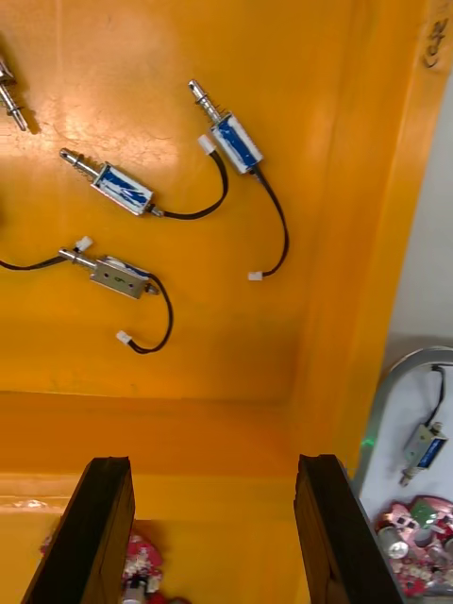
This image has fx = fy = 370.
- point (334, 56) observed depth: 19.7 centimeters
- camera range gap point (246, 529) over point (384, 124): 13.6 centimeters
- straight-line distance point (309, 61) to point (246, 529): 32.9 centimeters
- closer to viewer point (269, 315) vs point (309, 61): point (309, 61)
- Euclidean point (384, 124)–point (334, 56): 6.8 centimeters
